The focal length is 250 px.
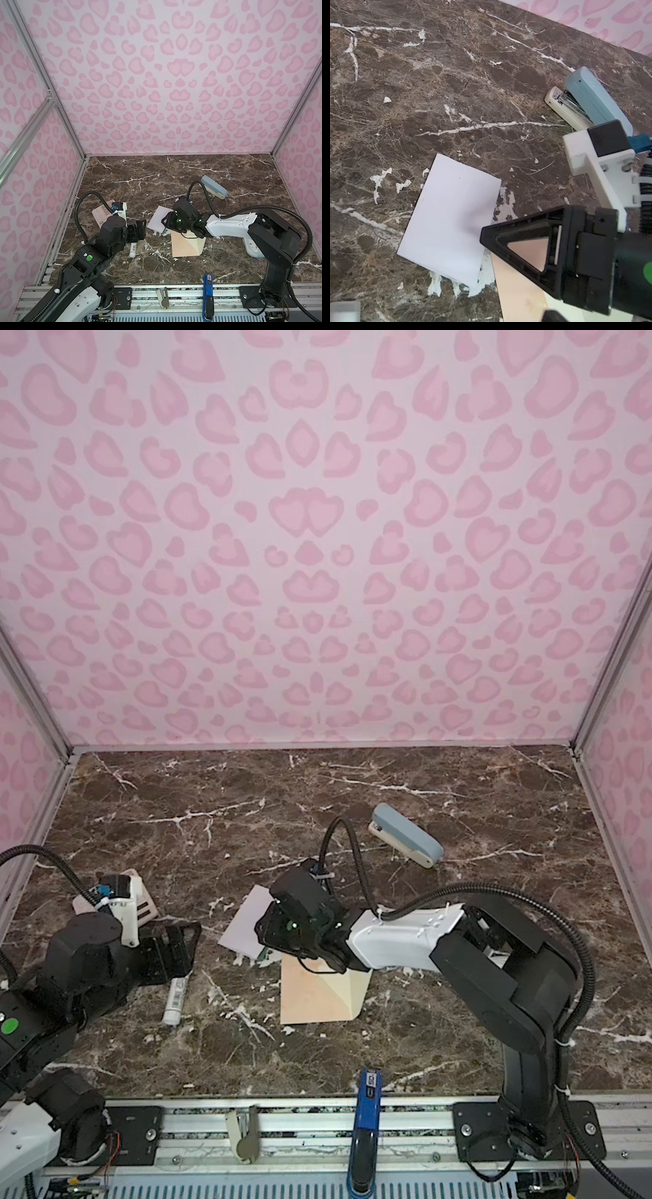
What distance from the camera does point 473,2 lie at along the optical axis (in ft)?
1.664

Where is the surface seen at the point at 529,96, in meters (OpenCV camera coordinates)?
(0.058, -0.102, 0.468)

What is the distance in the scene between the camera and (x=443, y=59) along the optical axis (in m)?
0.395

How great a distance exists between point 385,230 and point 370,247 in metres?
0.021

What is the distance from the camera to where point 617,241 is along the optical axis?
209 mm

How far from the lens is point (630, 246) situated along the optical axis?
0.205 m

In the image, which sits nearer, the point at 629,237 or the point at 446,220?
the point at 629,237

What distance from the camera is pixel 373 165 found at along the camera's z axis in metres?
0.259

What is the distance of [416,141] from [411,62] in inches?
4.87

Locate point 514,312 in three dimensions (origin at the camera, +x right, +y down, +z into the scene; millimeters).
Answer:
(23, 154, 278)

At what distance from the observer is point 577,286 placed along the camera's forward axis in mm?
195

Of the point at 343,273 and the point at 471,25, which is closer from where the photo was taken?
the point at 343,273

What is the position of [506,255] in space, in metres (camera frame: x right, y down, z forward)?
(0.012, 0.079, 0.230)

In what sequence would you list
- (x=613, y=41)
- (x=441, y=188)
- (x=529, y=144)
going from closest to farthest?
(x=441, y=188), (x=529, y=144), (x=613, y=41)

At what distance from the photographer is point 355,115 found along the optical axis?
27.1 cm

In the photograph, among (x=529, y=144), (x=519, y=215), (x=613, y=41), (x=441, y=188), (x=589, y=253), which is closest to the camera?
(x=589, y=253)

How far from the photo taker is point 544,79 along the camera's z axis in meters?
0.514

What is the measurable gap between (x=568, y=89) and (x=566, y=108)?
3.4 cm

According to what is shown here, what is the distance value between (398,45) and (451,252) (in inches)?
11.03

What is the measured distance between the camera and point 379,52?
0.331m

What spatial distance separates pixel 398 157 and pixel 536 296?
0.220m

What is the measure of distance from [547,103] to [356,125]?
32.7 centimetres

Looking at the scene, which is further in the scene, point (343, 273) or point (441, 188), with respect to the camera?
point (441, 188)
